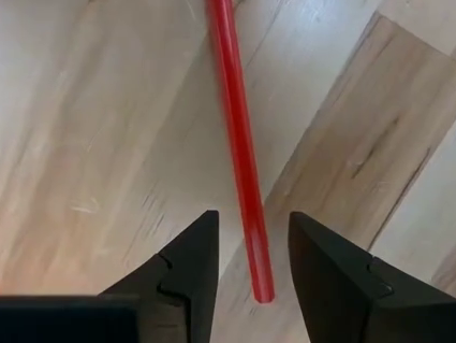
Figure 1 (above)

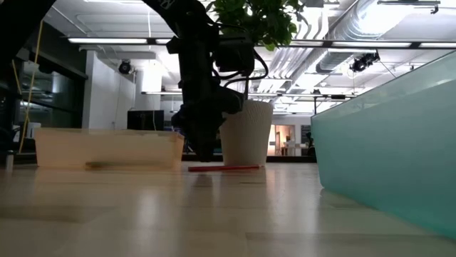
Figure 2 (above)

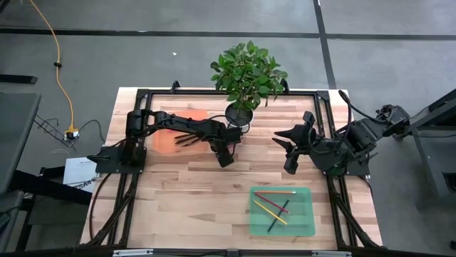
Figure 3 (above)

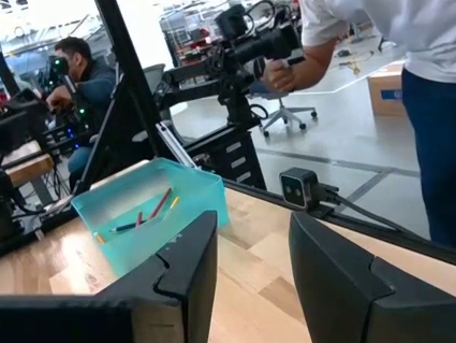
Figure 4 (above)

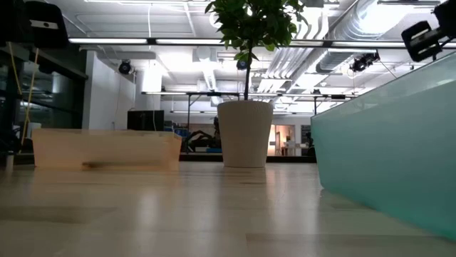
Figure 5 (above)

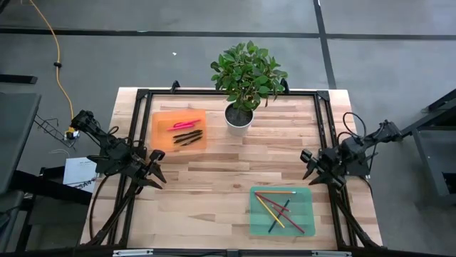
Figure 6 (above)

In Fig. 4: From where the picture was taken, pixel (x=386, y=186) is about 211.7 centimeters away.
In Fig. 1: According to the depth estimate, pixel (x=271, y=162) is 11.7 centimeters from the camera.
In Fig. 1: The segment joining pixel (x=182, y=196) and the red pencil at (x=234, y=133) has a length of 2.8 centimeters.
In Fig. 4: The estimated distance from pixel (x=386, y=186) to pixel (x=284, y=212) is 185.7 centimeters.
